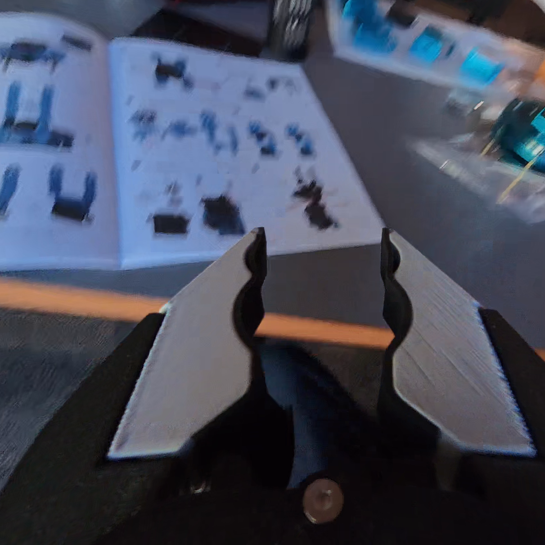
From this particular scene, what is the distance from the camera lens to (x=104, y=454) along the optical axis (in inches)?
2.64

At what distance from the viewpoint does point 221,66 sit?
0.423m

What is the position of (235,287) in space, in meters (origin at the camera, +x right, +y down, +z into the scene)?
(-0.008, 0.004, 0.102)

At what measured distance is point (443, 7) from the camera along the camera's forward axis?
2125mm

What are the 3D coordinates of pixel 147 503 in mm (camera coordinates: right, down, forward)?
(-17, 35, 59)

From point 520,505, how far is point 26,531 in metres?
0.072

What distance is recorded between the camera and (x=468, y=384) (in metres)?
0.068

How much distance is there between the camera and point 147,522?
0.175 ft

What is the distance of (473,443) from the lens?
0.191 feet

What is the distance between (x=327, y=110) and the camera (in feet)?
1.363

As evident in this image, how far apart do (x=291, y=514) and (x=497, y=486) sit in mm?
32

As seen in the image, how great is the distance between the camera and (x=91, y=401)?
0.077m

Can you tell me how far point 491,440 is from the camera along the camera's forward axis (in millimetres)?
58

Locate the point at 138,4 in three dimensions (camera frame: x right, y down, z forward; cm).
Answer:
(-15.5, -33.1, 47.6)
